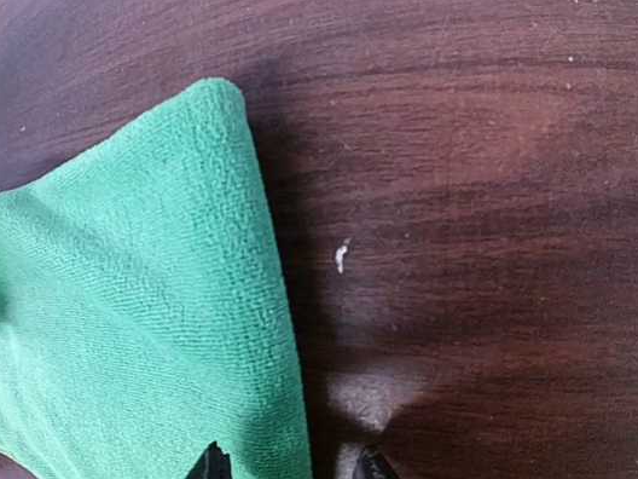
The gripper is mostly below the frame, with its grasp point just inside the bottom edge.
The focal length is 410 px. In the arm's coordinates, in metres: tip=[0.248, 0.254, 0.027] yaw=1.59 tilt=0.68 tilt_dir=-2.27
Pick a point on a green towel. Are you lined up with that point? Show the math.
Green towel: pixel (123, 333)
Going straight down, the gripper lands at: (301, 456)
Gap right in the picture ≈ -0.062 m
Gap up in the picture ≈ 0.027 m
Picture right, in the arm's axes = (cos(yaw), sin(yaw)) = (cos(1.59), sin(1.59)) = (-0.019, 1.000)
Picture up, in the arm's axes = (-sin(yaw), cos(yaw)) = (-1.000, -0.019)
Move = gap right × picture right + gap up × picture up = -0.062 × (-0.019, 1.000) + 0.027 × (-1.000, -0.019) = (-0.026, -0.063) m
Target = tip + move = (0.248, 0.254) + (-0.026, -0.063) = (0.222, 0.191) m
Distance to move = √((-0.026)² + (-0.063)²) = 0.068 m
Lined up (within 0.02 m)? 0.068 ≥ 0.02, so no
